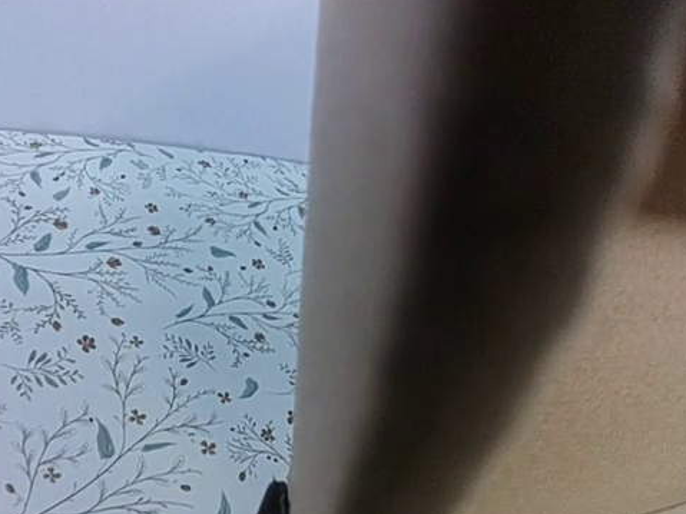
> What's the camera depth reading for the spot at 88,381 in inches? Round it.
14
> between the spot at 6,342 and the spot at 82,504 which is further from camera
spot at 6,342
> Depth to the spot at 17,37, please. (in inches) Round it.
17
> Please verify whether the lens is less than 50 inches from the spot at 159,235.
yes
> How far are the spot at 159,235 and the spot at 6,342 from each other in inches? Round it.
9
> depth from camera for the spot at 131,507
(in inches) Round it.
12
